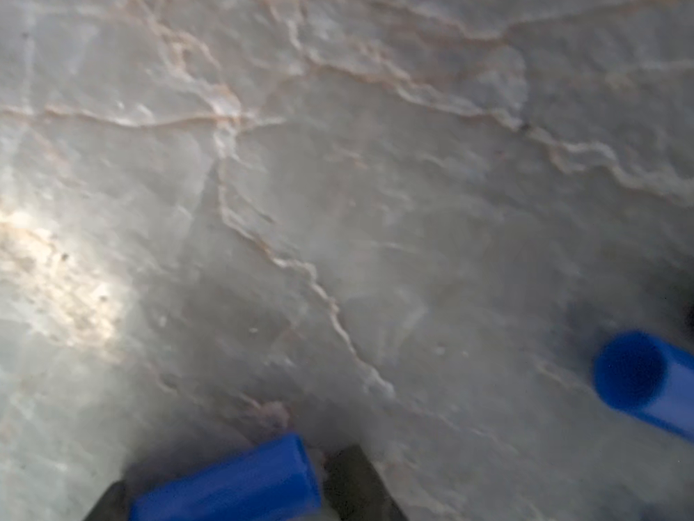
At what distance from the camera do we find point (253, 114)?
0.254 ft

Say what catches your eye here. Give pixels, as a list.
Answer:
- blue cap [221, 515]

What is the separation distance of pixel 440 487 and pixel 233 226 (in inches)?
2.57

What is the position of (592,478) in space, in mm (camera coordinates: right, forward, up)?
(47, 109, -41)

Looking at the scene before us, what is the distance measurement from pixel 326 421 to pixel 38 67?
8.0 centimetres

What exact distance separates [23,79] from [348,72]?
55 millimetres

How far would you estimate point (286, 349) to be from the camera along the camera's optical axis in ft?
0.29

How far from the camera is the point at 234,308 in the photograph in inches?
3.35

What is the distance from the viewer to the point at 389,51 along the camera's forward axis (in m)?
0.08

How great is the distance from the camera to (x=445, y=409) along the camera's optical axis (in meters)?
0.10

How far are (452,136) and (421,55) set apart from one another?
0.01 meters

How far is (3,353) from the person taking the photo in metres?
0.08

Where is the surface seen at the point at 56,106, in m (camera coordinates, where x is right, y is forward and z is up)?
(-0.049, 0.070, 0.024)

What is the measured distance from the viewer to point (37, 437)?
8.3cm

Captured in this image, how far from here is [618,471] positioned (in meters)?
0.11
